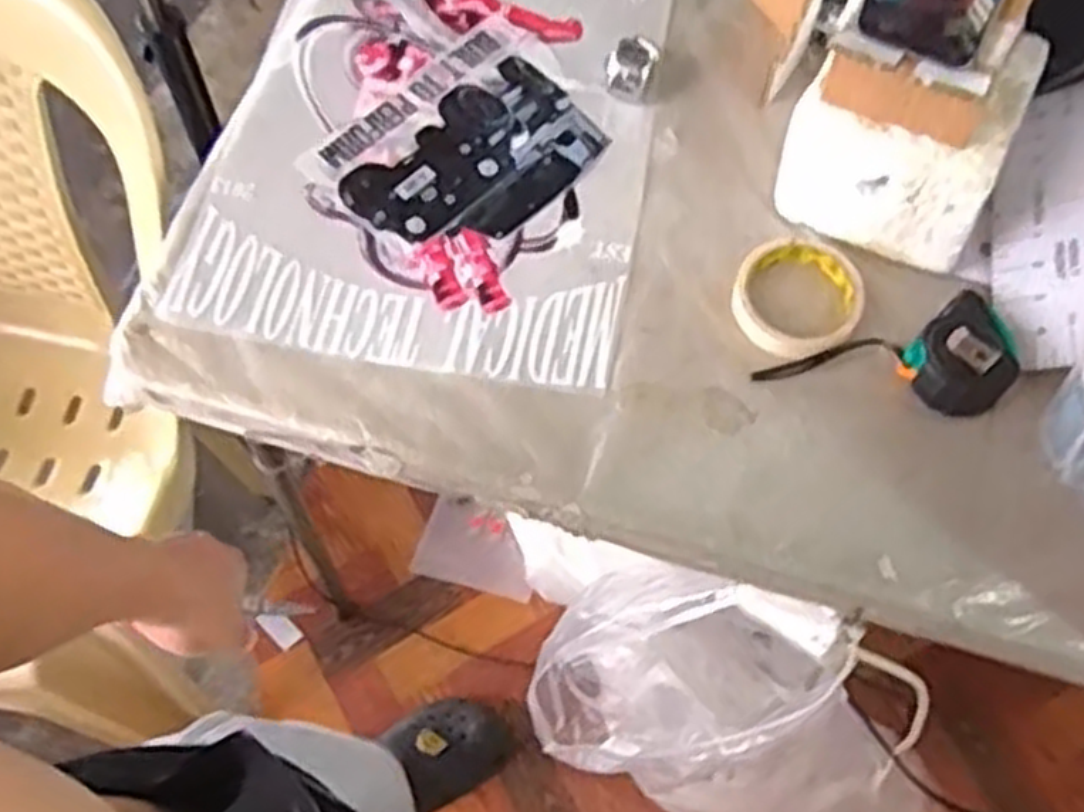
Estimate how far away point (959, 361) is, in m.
0.71
